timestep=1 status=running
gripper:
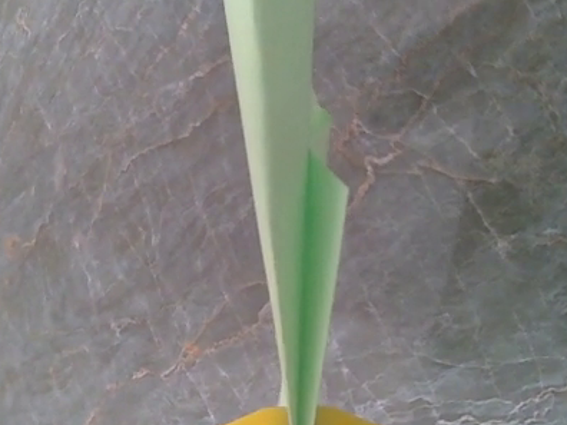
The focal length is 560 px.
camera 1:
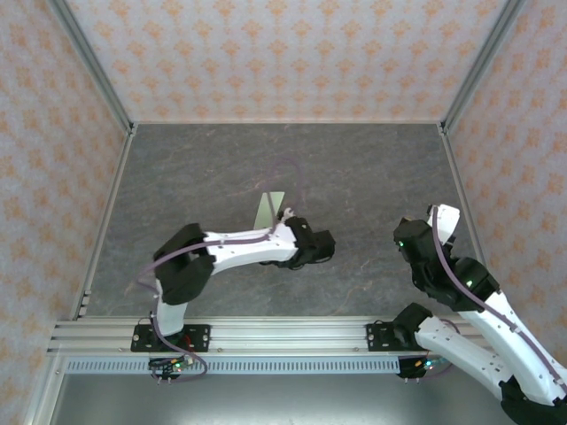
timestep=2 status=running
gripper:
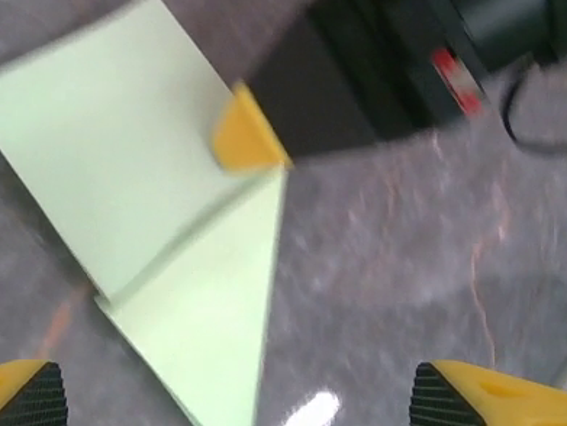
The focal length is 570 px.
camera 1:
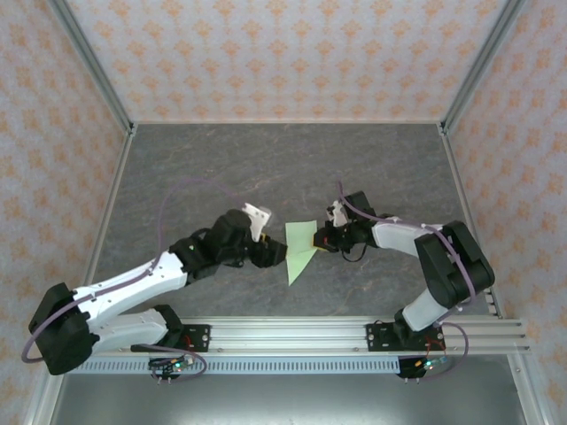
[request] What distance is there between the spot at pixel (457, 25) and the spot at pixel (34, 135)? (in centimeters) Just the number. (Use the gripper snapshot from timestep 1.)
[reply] 26.9
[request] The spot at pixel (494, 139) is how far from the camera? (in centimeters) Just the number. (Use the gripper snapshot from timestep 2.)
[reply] 37.3
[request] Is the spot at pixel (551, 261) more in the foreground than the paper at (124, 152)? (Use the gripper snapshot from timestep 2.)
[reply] No.
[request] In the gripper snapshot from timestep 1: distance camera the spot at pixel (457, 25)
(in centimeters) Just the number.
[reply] 18.0
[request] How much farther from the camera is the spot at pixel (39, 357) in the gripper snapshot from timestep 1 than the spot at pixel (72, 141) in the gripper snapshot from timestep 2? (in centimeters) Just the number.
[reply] 11.1
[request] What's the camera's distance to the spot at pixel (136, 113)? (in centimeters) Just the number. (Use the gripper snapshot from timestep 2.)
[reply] 25.3
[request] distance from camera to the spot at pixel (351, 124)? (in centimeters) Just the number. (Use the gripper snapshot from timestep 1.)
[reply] 20.5
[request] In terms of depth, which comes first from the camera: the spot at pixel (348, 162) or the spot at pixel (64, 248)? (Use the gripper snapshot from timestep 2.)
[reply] spot at pixel (64, 248)
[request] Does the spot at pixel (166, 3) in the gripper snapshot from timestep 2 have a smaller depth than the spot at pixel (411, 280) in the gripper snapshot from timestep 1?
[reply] No.
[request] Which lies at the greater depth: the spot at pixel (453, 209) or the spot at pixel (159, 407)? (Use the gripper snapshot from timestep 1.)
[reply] spot at pixel (159, 407)
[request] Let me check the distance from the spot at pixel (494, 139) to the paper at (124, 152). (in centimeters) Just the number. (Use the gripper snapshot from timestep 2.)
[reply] 24.2
